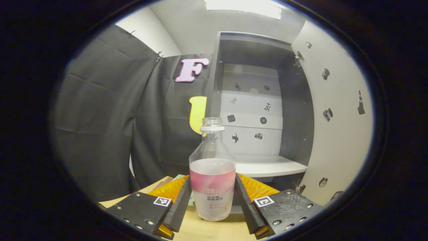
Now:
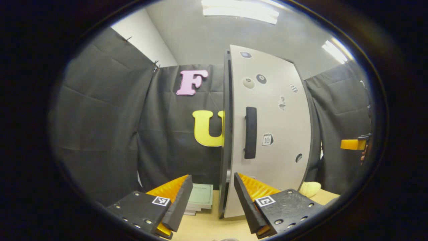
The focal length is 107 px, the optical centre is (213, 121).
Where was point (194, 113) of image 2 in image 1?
[191, 99]
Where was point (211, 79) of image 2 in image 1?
[211, 66]
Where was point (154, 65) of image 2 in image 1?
[158, 56]
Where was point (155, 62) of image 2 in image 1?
[158, 53]
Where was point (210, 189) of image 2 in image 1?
hidden
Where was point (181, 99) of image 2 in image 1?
[179, 86]
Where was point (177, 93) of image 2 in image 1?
[176, 80]
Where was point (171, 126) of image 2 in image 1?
[166, 112]
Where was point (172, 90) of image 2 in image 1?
[171, 77]
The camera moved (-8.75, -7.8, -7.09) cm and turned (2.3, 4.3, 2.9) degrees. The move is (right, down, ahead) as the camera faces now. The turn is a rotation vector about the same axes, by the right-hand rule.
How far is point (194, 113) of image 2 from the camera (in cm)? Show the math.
Same point in image 1: (191, 99)
Lens distortion: too large to triangulate
Depth ≈ 88.3 cm
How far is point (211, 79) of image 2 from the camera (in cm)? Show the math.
Same point in image 1: (211, 66)
Lens distortion: too large to triangulate
Depth ≈ 98.0 cm
